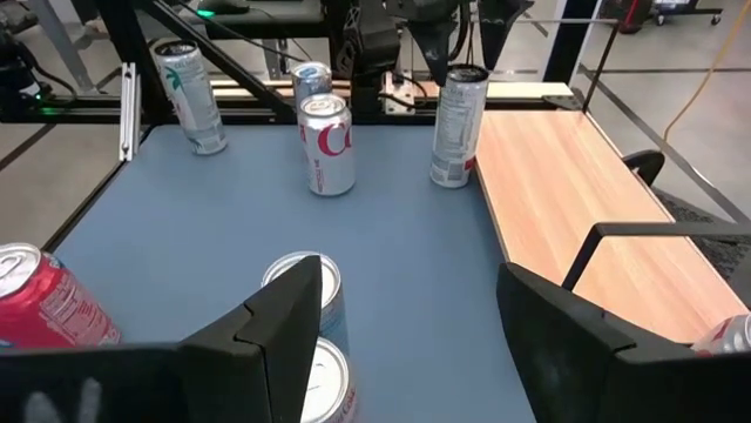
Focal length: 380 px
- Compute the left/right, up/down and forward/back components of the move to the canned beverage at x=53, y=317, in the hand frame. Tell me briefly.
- The canned beverage at x=53, y=317 is 256 millimeters left, 116 millimeters down and 139 millimeters forward.
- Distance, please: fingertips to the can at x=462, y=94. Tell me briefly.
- approx 379 millimeters
